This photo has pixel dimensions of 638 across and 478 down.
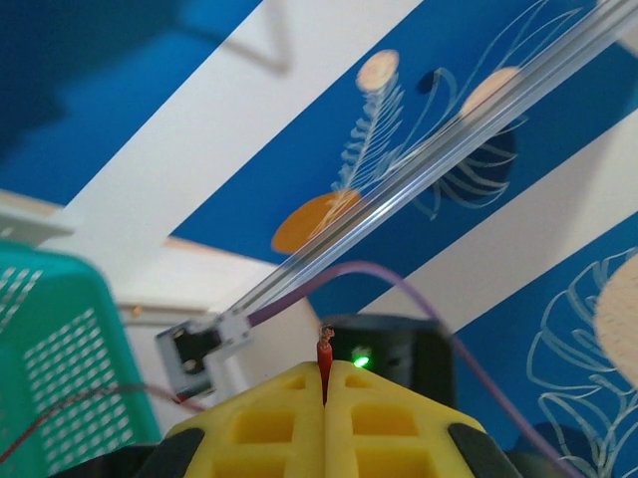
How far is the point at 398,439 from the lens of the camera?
0.199ft

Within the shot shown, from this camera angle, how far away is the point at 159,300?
1.888 feet

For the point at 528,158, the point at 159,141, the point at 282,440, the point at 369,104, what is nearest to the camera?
the point at 282,440

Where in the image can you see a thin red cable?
(324, 352)

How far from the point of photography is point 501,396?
53.9cm

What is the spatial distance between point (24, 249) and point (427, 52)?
0.446 m

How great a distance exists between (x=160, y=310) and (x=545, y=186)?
596 mm

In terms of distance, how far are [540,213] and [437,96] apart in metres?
0.228

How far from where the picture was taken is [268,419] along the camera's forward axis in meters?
0.072

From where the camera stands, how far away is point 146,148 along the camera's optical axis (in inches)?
13.97

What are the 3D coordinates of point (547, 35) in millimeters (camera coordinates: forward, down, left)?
(540, -283, -318)

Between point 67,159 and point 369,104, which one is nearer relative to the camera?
point 67,159

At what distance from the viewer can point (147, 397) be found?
1.071 ft

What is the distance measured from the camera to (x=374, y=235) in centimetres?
66.5

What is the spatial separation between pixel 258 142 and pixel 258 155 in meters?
0.019

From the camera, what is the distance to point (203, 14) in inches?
11.30

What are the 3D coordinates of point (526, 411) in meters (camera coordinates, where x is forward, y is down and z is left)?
(0.523, 0.234, -0.279)

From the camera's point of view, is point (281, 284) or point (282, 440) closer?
point (282, 440)
